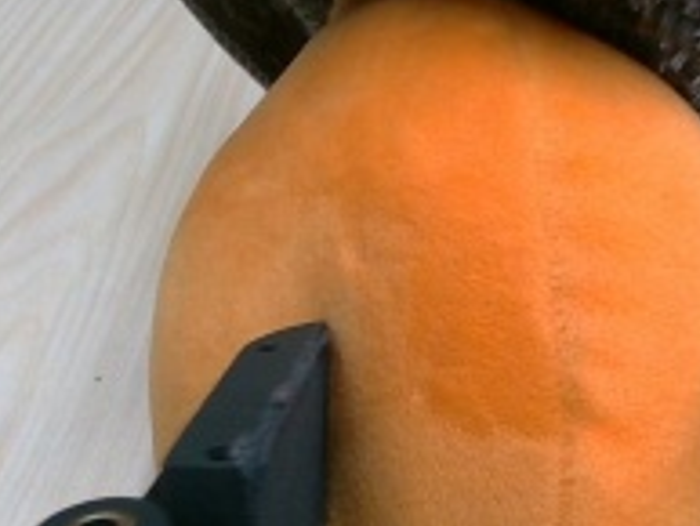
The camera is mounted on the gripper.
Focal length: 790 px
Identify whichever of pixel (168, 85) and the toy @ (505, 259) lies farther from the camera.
I'd go with pixel (168, 85).

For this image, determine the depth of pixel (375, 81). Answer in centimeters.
9.3 centimeters or so.

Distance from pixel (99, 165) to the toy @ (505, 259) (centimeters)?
About 23.0 centimeters, straight-line.

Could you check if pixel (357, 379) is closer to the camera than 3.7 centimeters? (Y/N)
N

